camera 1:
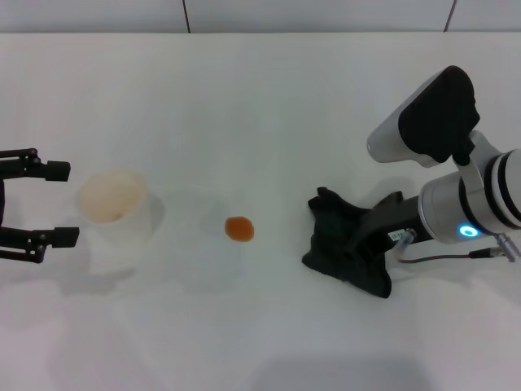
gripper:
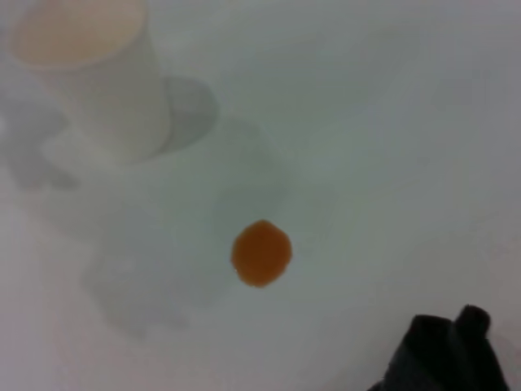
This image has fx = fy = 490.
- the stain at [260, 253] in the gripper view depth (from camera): 262 mm
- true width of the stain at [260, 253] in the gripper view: 34 mm
